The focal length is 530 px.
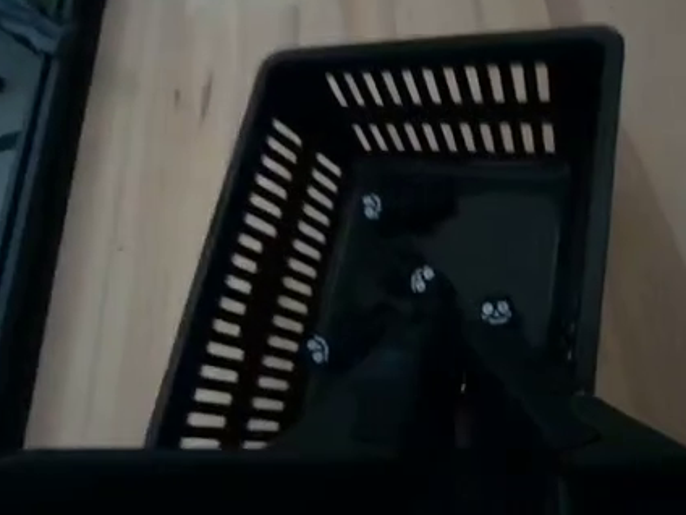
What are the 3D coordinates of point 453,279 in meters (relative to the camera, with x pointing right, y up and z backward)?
(0.037, -0.007, -0.173)

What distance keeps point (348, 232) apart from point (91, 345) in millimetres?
132

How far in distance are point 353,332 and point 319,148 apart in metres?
0.067

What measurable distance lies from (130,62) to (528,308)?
26.0 cm

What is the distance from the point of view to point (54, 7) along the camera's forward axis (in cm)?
33.1

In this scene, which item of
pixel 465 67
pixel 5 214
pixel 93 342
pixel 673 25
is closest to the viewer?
pixel 465 67

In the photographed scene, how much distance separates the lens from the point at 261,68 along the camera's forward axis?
6.81 inches

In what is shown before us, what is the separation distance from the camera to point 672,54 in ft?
0.551

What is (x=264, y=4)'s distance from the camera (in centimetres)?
27.1

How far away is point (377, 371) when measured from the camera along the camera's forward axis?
78 mm

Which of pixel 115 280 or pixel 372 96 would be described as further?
pixel 115 280

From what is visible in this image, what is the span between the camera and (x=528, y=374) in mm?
75

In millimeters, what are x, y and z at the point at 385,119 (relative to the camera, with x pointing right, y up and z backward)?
(15, 47, -178)

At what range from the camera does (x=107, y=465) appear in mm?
37

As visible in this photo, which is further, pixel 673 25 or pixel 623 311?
pixel 673 25

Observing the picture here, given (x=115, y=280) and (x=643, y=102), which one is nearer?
(x=643, y=102)

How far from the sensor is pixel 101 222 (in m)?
0.269

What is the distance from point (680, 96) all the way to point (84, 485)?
0.634 ft

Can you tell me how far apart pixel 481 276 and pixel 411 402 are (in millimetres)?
107

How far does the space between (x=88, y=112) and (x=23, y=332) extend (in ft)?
0.407

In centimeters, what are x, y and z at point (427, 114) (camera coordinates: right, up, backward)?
(2.8, 4.7, -16.8)

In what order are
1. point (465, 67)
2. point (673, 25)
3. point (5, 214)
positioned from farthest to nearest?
1. point (5, 214)
2. point (673, 25)
3. point (465, 67)

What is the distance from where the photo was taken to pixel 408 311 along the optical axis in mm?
176
